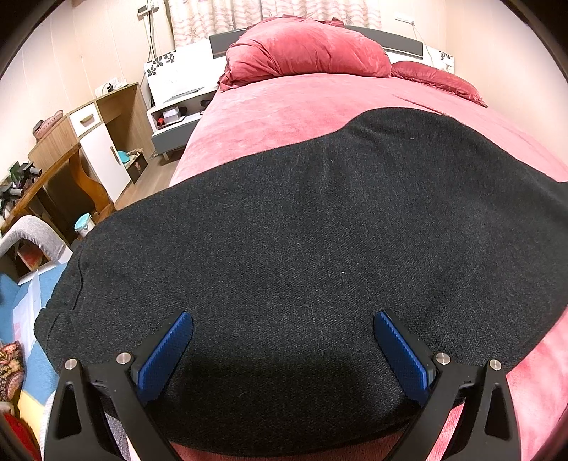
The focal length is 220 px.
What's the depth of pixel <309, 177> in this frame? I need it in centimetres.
15.7 cm
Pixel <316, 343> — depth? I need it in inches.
3.7 in
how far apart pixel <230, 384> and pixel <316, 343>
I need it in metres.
0.045 m
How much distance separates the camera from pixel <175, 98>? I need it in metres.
1.138 m
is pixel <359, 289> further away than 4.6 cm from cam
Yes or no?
yes
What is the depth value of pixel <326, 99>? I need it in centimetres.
37.2 cm
